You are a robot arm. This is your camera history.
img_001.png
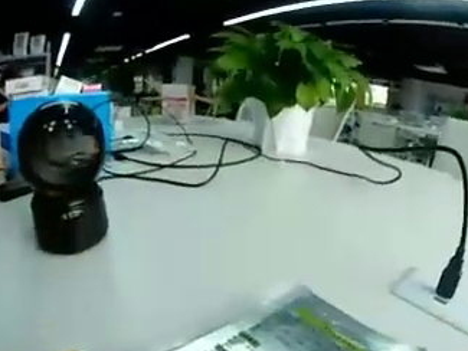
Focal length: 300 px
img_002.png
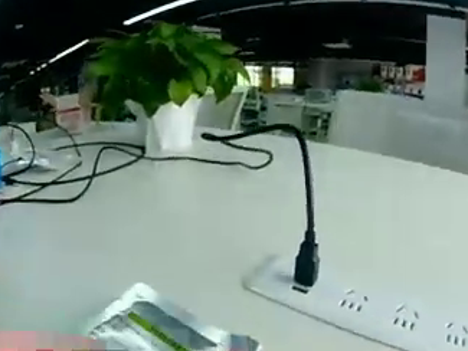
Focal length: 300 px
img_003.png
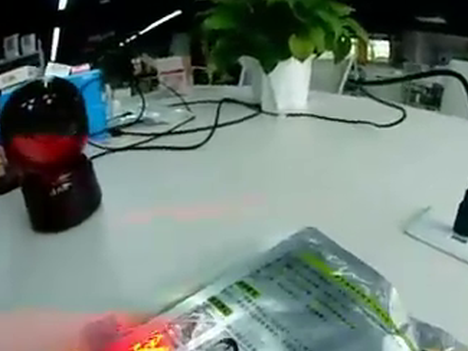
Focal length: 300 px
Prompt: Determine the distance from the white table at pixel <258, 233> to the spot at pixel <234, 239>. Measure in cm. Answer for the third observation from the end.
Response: Approximately 2.9 cm.

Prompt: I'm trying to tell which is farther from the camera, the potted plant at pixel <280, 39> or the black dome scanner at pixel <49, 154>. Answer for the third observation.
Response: The potted plant.

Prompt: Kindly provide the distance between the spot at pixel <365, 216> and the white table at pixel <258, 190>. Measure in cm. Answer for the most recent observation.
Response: Approximately 10.1 cm.

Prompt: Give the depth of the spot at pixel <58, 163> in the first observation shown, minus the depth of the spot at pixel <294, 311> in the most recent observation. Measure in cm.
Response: 11.7 cm.

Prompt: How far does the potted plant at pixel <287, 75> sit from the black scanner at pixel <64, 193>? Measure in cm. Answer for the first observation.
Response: Approximately 49.8 cm.

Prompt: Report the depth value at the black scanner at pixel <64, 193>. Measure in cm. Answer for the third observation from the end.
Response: Approximately 24.6 cm.

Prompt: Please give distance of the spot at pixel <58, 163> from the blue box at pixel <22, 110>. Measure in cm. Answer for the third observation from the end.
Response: Approximately 36.0 cm.

